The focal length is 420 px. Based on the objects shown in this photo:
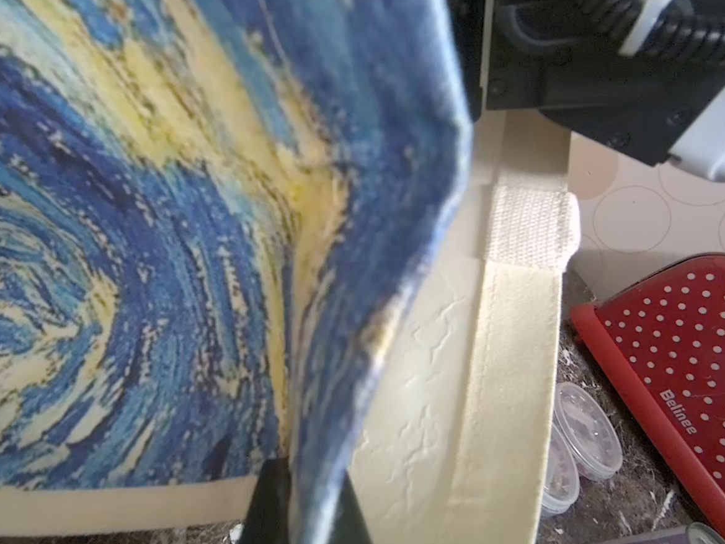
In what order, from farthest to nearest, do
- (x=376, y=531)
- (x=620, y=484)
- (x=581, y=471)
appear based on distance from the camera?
(x=620, y=484)
(x=581, y=471)
(x=376, y=531)

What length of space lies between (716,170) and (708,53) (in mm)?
39

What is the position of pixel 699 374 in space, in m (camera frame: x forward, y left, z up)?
(0.507, -0.348, -0.098)

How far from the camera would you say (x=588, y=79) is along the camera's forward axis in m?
0.145

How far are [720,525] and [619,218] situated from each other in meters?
0.426

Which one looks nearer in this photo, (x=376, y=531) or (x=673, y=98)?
(x=376, y=531)

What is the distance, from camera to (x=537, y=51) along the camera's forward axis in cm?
14.1

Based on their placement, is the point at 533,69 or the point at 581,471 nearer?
the point at 533,69

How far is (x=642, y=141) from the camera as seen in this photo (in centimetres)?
15.7

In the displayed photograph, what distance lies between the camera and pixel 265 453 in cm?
10.5

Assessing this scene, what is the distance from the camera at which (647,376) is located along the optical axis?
538mm

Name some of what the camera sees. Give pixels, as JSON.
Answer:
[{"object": "ribbed white strap", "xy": [527, 227]}, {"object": "canvas bag", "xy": [20, 209]}]

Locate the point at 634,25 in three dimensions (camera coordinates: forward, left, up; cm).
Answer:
(12.9, -7.7, 6.7)

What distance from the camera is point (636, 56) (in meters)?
0.139

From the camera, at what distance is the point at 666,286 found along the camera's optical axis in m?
0.527

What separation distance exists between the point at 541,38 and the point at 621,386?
0.513 metres

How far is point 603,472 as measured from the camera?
348 mm

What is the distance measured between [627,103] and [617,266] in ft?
2.310
